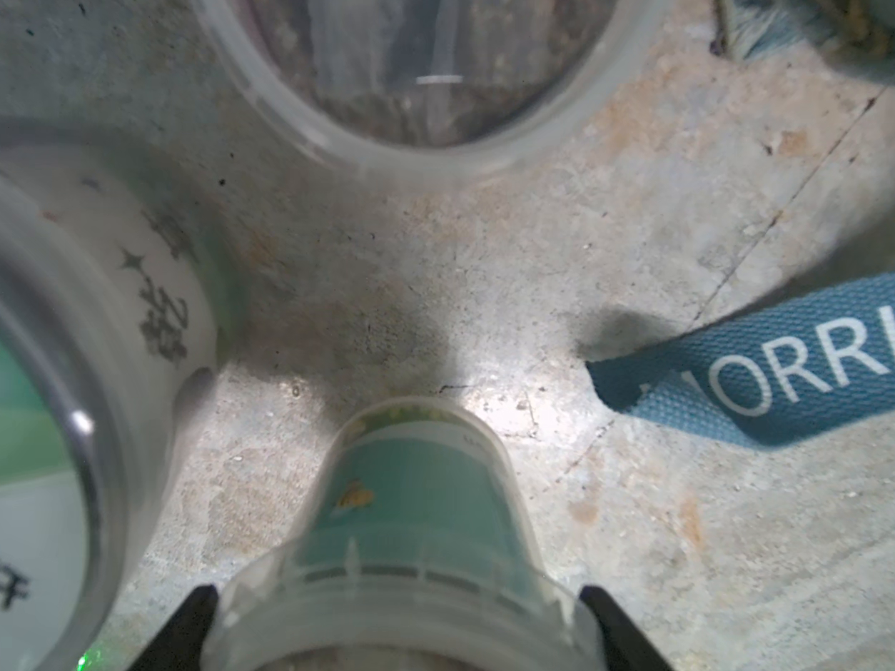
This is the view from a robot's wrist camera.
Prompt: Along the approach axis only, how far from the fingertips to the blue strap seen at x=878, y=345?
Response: 5.7 centimeters

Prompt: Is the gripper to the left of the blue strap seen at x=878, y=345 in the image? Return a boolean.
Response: true

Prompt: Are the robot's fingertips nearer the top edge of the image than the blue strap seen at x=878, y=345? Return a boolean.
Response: false

